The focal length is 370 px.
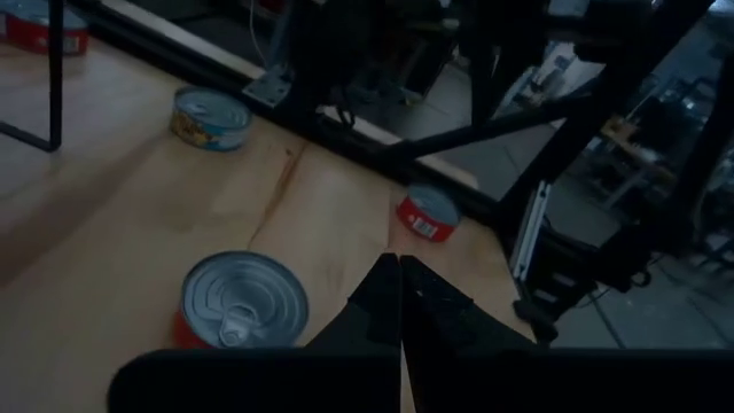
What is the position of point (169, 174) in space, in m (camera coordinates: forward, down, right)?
(0.354, -0.033, -0.192)

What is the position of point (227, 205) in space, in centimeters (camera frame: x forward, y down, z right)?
(35.9, -0.4, -13.7)

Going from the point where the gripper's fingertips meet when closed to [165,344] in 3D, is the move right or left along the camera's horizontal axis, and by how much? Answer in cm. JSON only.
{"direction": "left", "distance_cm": 13.9}

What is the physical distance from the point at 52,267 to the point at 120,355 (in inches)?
3.08

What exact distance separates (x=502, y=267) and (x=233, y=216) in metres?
0.368

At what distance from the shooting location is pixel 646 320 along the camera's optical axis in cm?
279.7

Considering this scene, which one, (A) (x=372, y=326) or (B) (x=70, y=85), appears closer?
(A) (x=372, y=326)

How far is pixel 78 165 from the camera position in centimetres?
31.2

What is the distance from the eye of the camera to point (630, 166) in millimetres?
4370

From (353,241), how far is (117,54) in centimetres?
39.9

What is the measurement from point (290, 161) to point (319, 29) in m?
0.167

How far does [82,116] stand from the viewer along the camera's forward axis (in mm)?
360

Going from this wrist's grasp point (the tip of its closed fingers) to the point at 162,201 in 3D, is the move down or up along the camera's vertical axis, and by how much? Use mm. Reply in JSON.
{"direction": "up", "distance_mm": 26}

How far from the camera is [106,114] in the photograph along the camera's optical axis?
38.0 cm

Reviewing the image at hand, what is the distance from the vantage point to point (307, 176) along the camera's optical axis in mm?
470

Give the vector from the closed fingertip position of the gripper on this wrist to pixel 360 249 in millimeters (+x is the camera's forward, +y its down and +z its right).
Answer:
(295, 24, -20)

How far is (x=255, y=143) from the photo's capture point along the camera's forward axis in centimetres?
47.0

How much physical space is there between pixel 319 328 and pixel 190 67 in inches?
16.60

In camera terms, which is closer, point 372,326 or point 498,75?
point 372,326

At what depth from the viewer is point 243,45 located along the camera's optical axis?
320.4 cm

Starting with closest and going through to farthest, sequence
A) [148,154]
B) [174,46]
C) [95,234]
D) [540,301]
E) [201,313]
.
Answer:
1. [201,313]
2. [95,234]
3. [148,154]
4. [174,46]
5. [540,301]

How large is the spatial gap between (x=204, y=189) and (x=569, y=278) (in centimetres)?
59.4

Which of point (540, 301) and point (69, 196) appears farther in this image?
point (540, 301)

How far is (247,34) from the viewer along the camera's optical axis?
135.03 inches

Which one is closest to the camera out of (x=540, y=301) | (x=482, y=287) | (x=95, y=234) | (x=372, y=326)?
(x=372, y=326)

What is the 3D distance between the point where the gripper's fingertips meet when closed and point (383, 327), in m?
0.046

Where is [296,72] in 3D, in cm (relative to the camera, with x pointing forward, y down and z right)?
(51.2, -18.9, -10.1)
